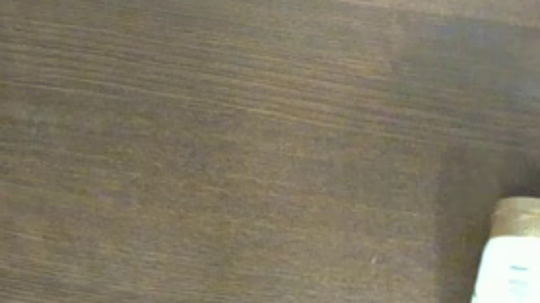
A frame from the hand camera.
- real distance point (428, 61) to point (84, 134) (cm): 25.6
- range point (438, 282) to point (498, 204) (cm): 6.4
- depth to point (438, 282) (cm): 42.9
